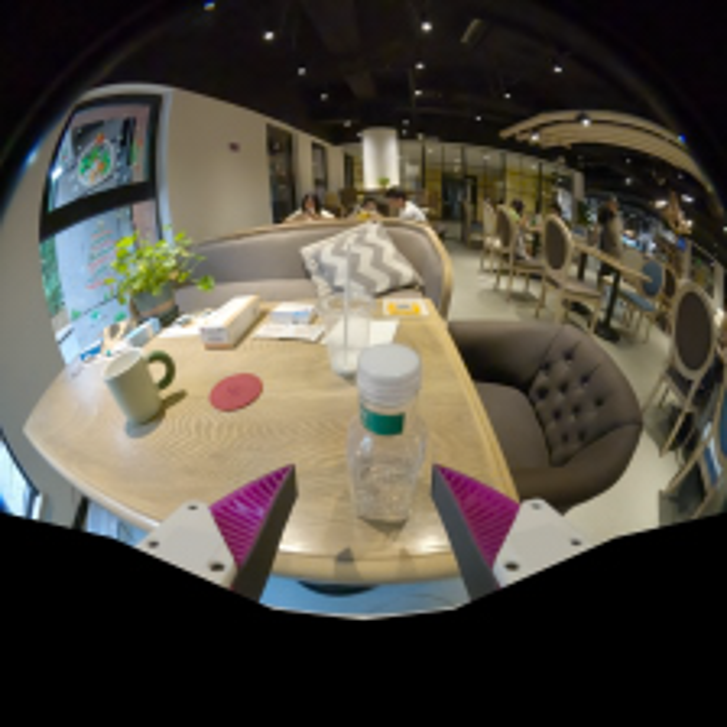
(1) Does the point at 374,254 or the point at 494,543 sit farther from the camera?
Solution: the point at 374,254
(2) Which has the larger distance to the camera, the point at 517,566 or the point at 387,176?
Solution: the point at 387,176
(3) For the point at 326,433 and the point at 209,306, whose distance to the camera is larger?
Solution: the point at 209,306
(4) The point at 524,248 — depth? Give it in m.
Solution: 2.45 metres
